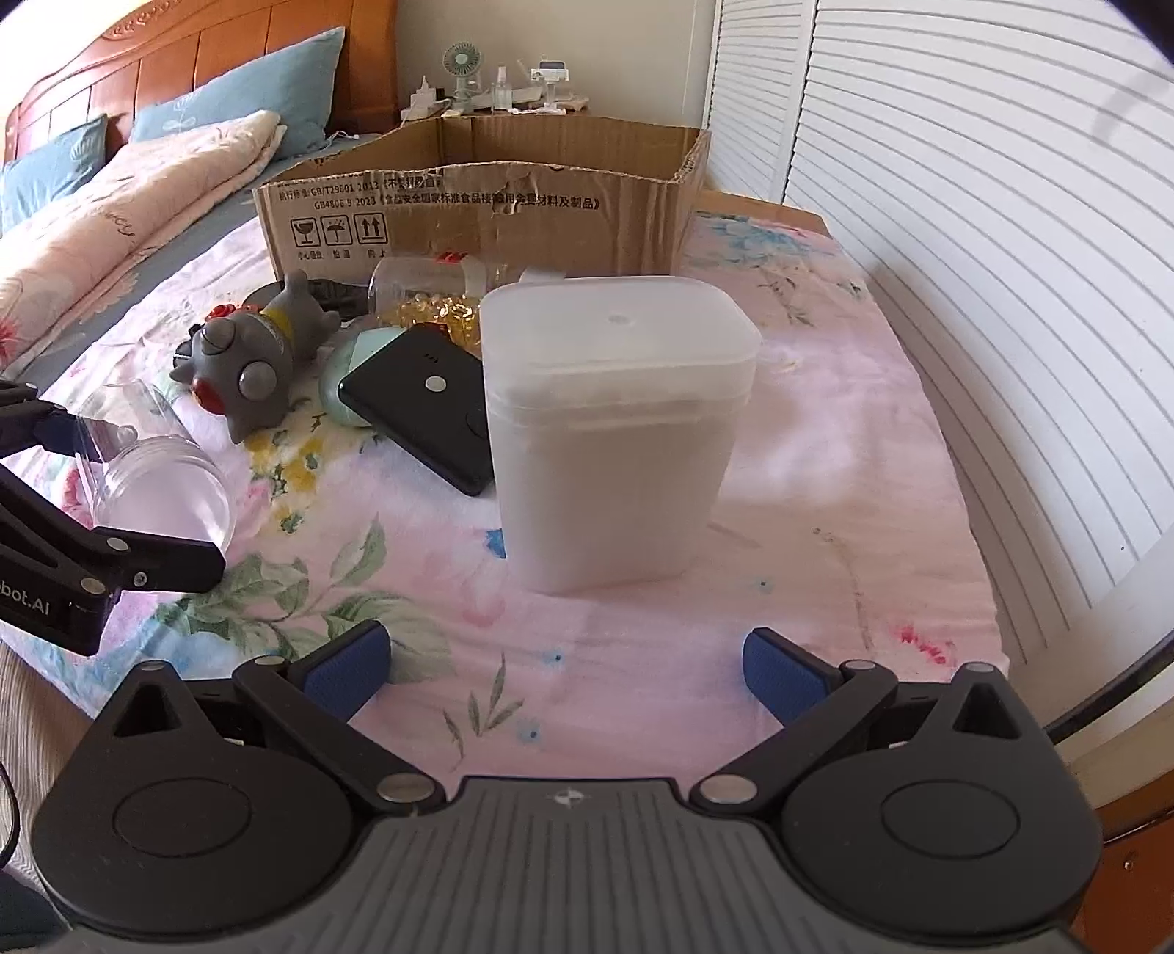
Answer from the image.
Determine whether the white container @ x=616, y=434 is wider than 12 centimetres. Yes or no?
No.
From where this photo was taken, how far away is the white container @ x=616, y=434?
121 millimetres.
